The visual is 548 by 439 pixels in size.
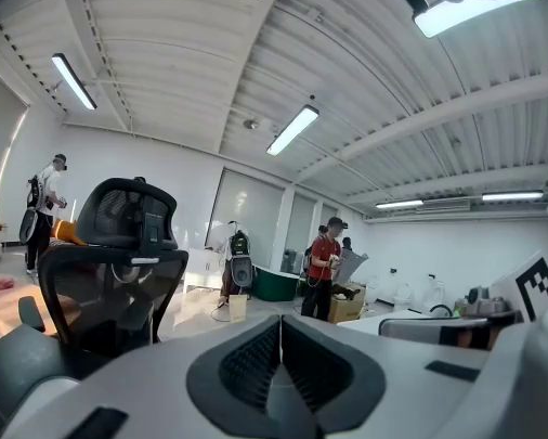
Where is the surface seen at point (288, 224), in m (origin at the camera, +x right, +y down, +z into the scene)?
(0.360, 0.131, 4.026)

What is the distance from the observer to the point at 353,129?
2075mm

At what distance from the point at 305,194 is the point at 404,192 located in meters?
2.347

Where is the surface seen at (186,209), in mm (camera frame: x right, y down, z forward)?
(-1728, -217, 3069)

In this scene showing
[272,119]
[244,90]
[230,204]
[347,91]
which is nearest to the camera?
[347,91]

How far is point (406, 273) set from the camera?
355.3 cm

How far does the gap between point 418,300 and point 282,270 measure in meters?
3.739

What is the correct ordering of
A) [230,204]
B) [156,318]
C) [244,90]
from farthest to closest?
[230,204] > [244,90] > [156,318]

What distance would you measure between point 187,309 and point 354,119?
3.452m

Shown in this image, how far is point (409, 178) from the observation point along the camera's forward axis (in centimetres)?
268.5

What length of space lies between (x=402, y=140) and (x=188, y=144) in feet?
12.224

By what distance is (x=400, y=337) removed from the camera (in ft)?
0.312

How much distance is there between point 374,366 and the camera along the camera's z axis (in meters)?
0.038

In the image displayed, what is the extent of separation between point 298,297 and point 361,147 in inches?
124.54

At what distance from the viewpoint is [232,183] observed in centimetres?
360.4

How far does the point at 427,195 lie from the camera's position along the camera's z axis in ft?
9.744

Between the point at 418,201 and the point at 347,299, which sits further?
the point at 418,201

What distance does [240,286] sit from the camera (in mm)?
2524

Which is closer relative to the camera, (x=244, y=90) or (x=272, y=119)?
(x=244, y=90)

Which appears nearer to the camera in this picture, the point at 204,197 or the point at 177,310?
the point at 177,310

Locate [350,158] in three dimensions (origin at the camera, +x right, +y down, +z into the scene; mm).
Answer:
(1257, -1036, 2523)

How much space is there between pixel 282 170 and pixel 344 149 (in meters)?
1.617

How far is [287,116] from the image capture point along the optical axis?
7.079ft
